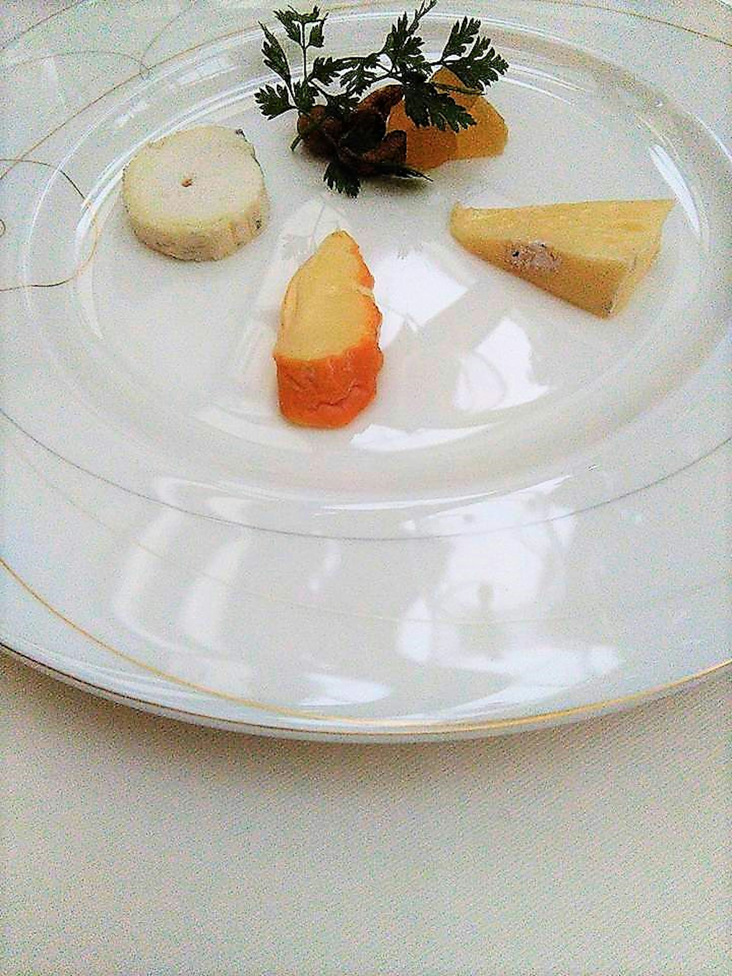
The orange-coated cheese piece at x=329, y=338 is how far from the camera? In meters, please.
Approximately 0.355 m
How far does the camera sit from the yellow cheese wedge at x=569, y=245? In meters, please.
Approximately 0.376 m
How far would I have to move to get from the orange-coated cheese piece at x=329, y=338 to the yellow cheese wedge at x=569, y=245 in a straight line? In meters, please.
Approximately 0.070 m
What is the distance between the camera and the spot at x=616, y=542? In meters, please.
Approximately 0.326 m
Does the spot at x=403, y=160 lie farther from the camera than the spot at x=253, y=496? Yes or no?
Yes
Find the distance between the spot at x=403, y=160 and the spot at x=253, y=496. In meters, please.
Approximately 0.117 m
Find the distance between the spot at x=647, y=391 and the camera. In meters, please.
Approximately 0.363 m
